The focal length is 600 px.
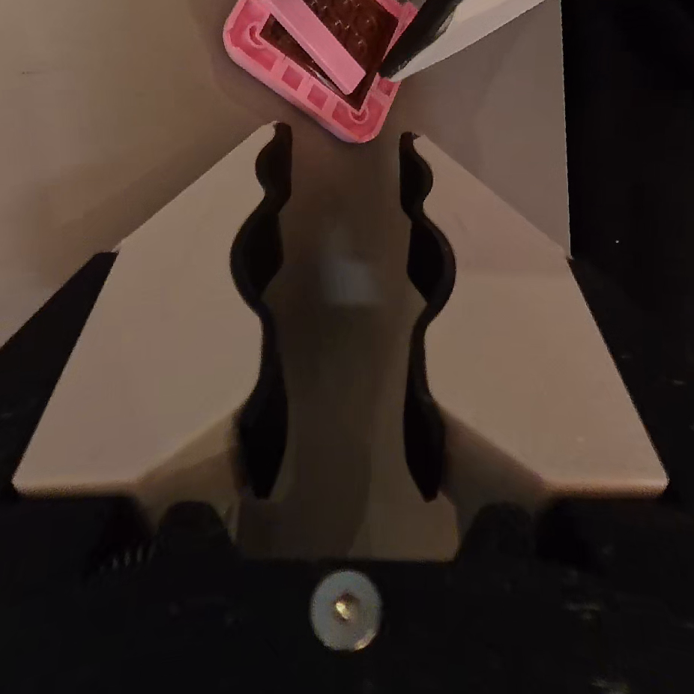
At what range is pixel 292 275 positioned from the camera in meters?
0.15

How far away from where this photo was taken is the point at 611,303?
0.09 m

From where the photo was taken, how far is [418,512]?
0.18 m

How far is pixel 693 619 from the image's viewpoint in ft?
0.20

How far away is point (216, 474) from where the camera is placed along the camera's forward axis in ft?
0.24

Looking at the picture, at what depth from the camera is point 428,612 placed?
5.7 centimetres

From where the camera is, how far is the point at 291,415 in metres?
0.15

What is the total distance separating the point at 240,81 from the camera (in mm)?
138
